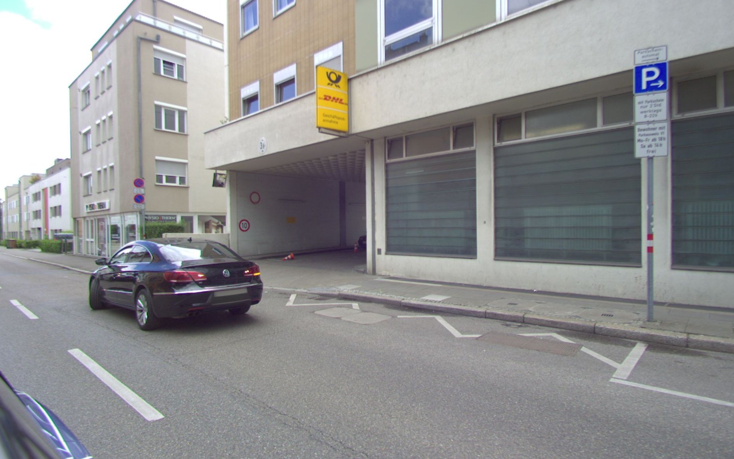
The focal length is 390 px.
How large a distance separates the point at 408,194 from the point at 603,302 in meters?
5.47

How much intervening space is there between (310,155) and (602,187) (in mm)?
9382

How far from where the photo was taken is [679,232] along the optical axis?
7.15 m

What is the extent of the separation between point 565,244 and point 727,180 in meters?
2.82

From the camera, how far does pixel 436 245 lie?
10.7 metres

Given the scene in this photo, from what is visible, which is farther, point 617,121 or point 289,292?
point 289,292

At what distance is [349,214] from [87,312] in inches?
655

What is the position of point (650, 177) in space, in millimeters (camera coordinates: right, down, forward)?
(5294, -936, 7389)

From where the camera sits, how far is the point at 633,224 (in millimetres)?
7612

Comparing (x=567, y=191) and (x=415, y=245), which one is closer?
(x=567, y=191)

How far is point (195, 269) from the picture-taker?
592cm

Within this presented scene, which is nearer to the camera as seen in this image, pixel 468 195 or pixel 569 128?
pixel 569 128

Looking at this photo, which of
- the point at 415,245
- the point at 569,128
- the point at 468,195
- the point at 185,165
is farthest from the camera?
the point at 185,165

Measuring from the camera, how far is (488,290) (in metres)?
8.99

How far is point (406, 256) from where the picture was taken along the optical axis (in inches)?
439

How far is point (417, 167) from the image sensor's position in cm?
1097

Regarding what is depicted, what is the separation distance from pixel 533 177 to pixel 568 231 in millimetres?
1358

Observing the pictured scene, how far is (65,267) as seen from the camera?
19232 mm

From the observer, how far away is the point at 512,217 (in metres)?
9.25

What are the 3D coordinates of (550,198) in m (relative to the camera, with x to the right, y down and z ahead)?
(3.99, -0.66, 8.61)

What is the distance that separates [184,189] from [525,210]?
59.6 ft

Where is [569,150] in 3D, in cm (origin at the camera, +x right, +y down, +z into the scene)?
(428, -163, 834)

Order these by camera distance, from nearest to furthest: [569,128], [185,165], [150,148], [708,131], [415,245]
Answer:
[708,131]
[569,128]
[415,245]
[150,148]
[185,165]
